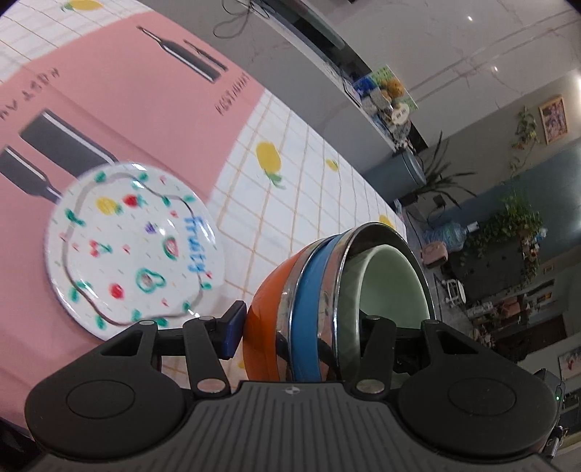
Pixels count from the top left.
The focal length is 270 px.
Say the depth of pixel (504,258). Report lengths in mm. 2158 millimeters.
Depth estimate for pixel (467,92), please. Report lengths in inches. 51.1 inches.
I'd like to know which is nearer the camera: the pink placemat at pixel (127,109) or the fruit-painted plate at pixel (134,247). The fruit-painted plate.
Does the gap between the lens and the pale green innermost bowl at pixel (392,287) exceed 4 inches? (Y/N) Y.
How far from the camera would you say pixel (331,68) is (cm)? 135.5 centimeters.
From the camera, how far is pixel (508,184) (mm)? 1770 millimeters.
